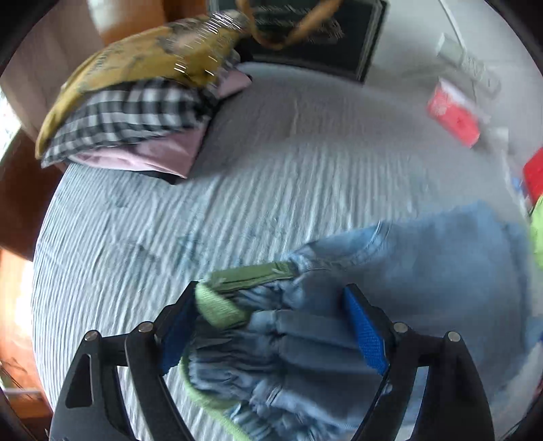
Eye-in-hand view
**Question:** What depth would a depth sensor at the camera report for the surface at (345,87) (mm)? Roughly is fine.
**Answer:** That's 271mm.

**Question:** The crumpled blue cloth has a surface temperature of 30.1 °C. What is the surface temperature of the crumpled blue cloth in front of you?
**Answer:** 30.1 °C

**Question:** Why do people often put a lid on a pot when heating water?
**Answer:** A lid keeps heat in, so the water boils faster.

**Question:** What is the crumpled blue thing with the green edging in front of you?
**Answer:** A piece of cloth

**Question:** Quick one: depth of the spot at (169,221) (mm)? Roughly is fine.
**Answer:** It's roughly 177mm from the lens.

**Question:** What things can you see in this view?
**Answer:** Crumpled blue cloth, a stack of folded fabrics, a dark box-like object, a pale surface and black gripper fingers

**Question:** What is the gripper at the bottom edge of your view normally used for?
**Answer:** It is used to grasp and move objects.

